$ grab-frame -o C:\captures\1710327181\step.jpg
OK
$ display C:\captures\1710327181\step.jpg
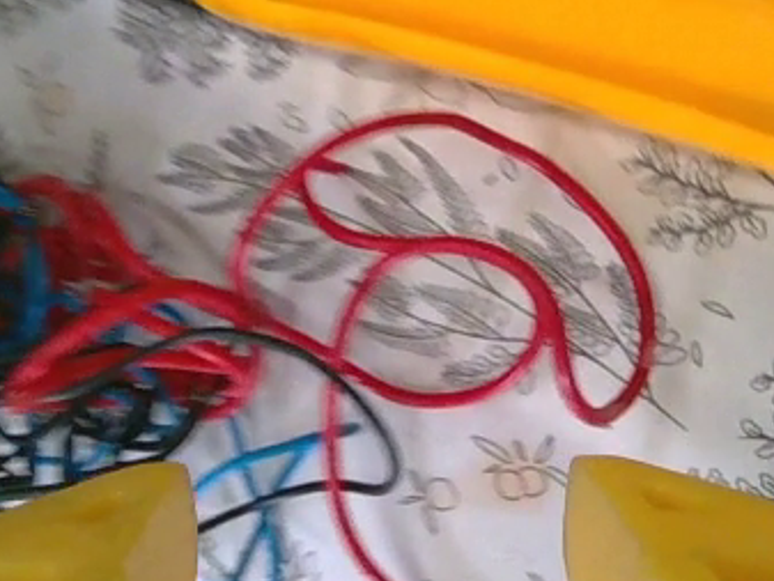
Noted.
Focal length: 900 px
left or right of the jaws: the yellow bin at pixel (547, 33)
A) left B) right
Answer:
B) right
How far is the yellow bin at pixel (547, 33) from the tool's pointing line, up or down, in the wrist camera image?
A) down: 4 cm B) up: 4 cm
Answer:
B) up: 4 cm
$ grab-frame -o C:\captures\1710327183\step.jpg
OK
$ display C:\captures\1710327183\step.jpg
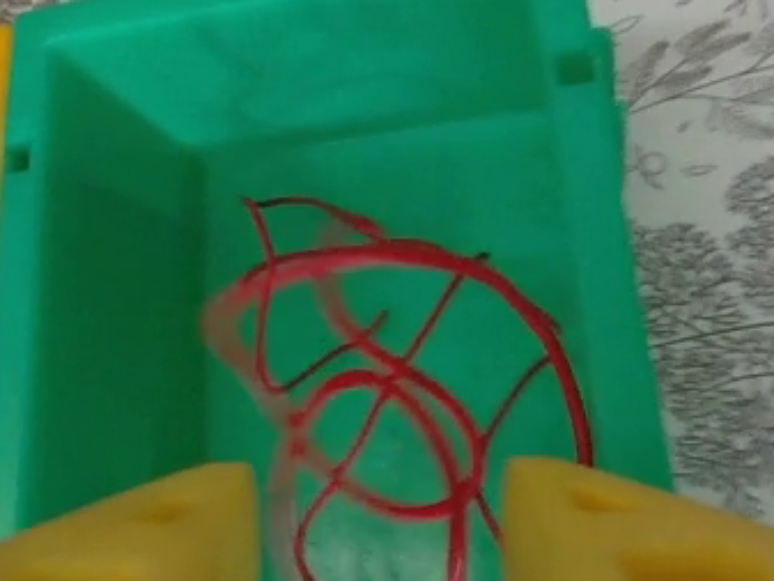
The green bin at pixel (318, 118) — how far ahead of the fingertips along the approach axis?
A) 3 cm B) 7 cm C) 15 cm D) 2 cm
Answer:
C) 15 cm
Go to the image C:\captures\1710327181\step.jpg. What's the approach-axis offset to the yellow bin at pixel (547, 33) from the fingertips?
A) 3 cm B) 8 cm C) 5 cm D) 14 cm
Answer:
C) 5 cm
